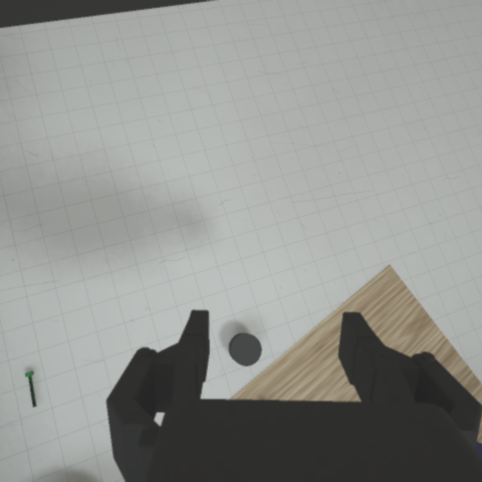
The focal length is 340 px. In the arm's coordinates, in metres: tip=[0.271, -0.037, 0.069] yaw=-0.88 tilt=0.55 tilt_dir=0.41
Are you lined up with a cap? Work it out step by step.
Cap: at (245, 348)
Where the gripper would land: (234, 326)
Gap right in the image ≈ 0.007 m
Gap up in the image ≈ -0.017 m
Image right, in the arm's axes = (cos(yaw), sin(yaw)) = (cos(-0.88), sin(-0.88)) = (0.637, -0.771)
Image up, in the arm's axes = (-sin(yaw), cos(yaw)) = (0.771, 0.637)
Move = gap right × image right + gap up × image up = 0.007 × (0.637, -0.771) + (-0.017) × (0.771, 0.637) = (-0.009, -0.016) m
Goal = tip + move = (0.271, -0.037) + (-0.009, -0.016) = (0.262, -0.053) m
Length of the move = √((-0.009)² + (-0.016)²) = 0.018 m
Lined up (within 0.02 m)? 0.018 < 0.02, so yes
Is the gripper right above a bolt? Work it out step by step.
Bolt: at (31, 388)
Where the gripper would land: (234, 326)
Gap right in the image ≈ -0.147 m
Gap up in the image ≈ -0.046 m
Image right, in the arm's axes = (cos(yaw), sin(yaw)) = (cos(-0.88), sin(-0.88)) = (0.637, -0.771)
Image up, in the arm's axes = (-sin(yaw), cos(yaw)) = (0.771, 0.637)
Move = gap right × image right + gap up × image up = -0.147 × (0.637, -0.771) + (-0.046) × (0.771, 0.637) = (-0.129, 0.084) m
Goal = tip + move = (0.271, -0.037) + (-0.129, 0.084) = (0.142, 0.047) m
Length of the move = √((-0.129)² + 0.084²) = 0.154 m
Lined up (within 0.02 m)? 0.154 ≥ 0.02, so no
